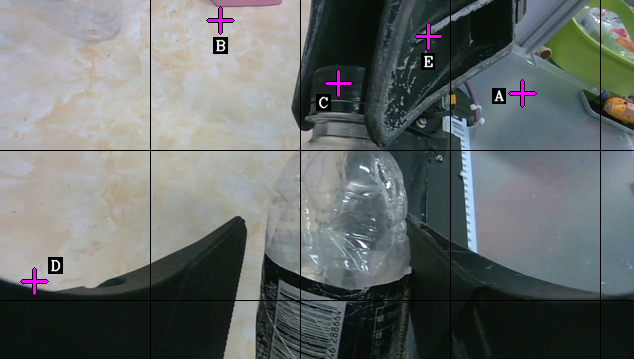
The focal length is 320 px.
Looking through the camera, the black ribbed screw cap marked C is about 0.111 m away.
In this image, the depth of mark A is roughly 0.587 m.
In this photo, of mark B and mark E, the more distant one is mark B.
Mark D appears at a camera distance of 0.210 m.
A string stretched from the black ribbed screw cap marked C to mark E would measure 0.041 m.
